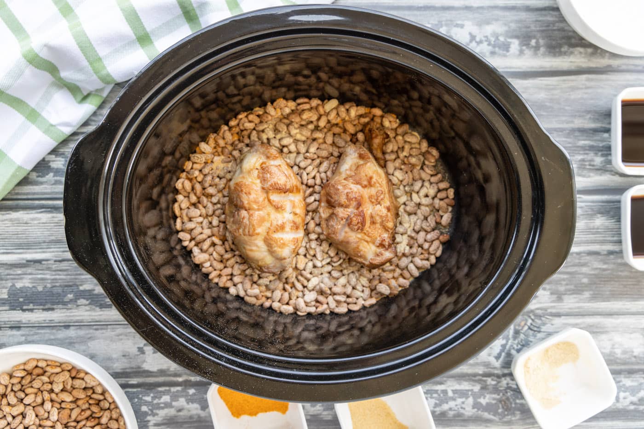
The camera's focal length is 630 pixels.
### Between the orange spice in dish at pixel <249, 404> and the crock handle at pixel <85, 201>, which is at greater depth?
I think the orange spice in dish.

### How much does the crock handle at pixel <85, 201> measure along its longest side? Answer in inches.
About 4.0 inches.

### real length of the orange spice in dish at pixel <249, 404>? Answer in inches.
Around 2.5 inches long.

